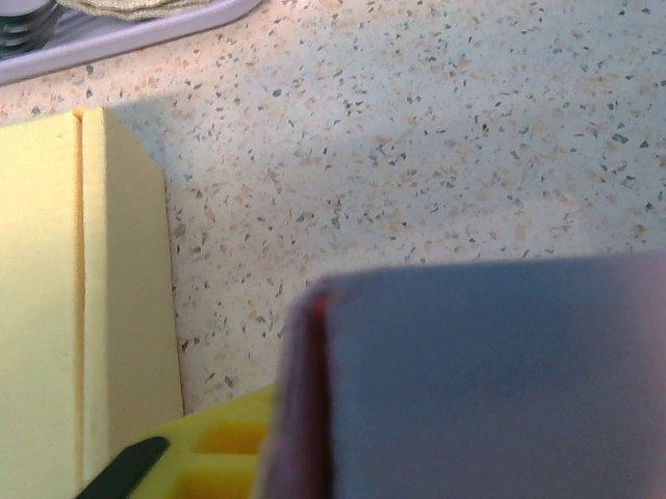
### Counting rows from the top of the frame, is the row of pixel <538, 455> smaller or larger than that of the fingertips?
Larger.

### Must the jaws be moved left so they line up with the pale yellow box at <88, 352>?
Yes.

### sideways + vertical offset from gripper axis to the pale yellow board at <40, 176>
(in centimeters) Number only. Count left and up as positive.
(7.7, 4.3)

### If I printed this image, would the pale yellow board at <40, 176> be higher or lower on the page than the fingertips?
Higher.

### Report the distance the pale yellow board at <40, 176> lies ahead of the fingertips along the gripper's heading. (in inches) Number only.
1.2

